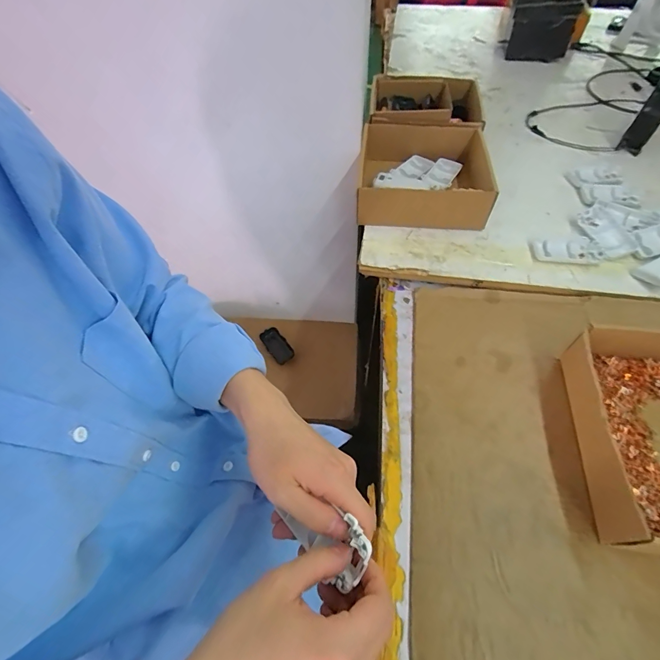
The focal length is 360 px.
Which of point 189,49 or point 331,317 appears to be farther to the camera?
point 331,317

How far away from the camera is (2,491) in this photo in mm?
206

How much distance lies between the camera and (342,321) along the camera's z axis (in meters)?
0.943

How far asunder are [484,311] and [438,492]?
0.835ft

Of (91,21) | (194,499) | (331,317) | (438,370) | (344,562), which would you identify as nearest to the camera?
(344,562)

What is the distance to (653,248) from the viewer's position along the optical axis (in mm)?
517

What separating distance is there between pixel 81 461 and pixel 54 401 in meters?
0.047

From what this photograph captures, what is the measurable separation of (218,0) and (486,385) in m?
0.615

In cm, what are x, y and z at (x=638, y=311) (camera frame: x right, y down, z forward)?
(41.8, -2.4, 48.1)

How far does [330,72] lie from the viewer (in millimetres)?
505

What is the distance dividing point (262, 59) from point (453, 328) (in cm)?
47.5

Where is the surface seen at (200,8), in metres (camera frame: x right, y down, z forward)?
(-0.177, -0.441, 0.490)

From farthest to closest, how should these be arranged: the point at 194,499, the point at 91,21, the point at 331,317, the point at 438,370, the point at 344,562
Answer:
1. the point at 331,317
2. the point at 91,21
3. the point at 438,370
4. the point at 194,499
5. the point at 344,562

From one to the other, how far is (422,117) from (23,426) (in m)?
0.676

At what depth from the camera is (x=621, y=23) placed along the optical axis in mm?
936

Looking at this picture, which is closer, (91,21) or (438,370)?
(438,370)

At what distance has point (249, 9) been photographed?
18.89 inches

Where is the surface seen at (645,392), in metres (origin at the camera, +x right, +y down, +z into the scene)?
(0.360, 0.071, 0.405)

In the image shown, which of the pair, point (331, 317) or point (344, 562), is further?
point (331, 317)

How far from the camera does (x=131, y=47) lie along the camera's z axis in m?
0.527

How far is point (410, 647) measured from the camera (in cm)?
30.3

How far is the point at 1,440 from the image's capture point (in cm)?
20.8

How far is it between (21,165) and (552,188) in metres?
0.721
